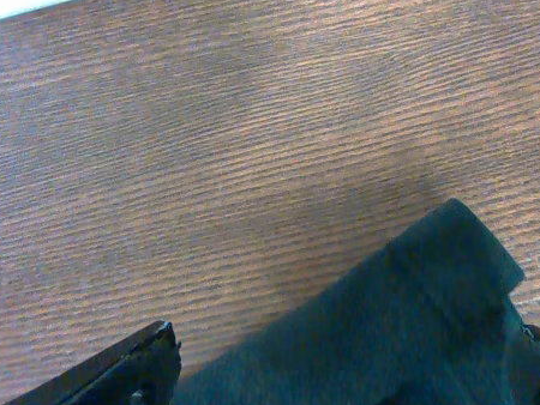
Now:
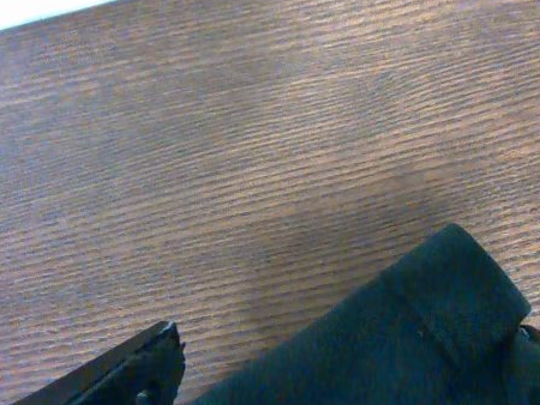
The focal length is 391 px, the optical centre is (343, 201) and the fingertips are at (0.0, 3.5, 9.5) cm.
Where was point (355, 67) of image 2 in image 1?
[358, 48]
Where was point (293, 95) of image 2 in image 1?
[299, 75]
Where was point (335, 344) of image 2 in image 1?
[343, 310]
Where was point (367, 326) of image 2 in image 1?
[372, 294]
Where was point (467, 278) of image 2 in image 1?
[465, 249]
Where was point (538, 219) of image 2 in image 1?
[530, 192]
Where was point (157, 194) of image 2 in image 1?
[172, 171]
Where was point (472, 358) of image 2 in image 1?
[468, 321]
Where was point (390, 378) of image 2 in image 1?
[394, 340]
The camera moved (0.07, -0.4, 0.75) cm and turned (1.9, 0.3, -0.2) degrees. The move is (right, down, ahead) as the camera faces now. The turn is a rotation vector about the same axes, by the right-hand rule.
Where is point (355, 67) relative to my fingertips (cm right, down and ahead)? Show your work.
In image 1: (358, 48)
Lens distortion: small
With the camera's turn undone = (358, 48) rotated by (-1.9, -0.3, 0.2) degrees = (356, 63)
Parallax in y = 63 - 67 = -4 px, too small to triangulate
Depth by eye ≈ 13.2 cm
Right of the camera = (x - centre x) × depth / focal length = (355 - 343) × 13.2 / 391 = 0.4 cm
Down from the camera = (y - centre y) × depth / focal length = (67 - 201) × 13.2 / 391 = -4.5 cm
From the fingertips = (right, down, depth) - fingertips = (0.4, -4.5, 13.2) - (0.0, 3.5, 9.5) = (0.4, -8.0, 3.7) cm
Between the fingers? no
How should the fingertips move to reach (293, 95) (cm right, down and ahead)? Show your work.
In image 1: (299, 75)
Lens distortion: small
With the camera's turn undone = (299, 75) rotated by (-1.9, -0.3, 0.2) degrees = (298, 89)
Parallax in y = 89 - 95 = -6 px, too small to triangulate
Depth by eye ≈ 13.2 cm
Right of the camera = (x - centre x) × depth / focal length = (293 - 343) × 13.2 / 391 = -1.7 cm
Down from the camera = (y - centre y) × depth / focal length = (95 - 201) × 13.2 / 391 = -3.6 cm
From the fingertips = (right, down, depth) - fingertips = (-1.7, -3.6, 13.2) - (0.0, 3.5, 9.5) = (-1.7, -7.1, 3.7) cm
Between the fingers? no
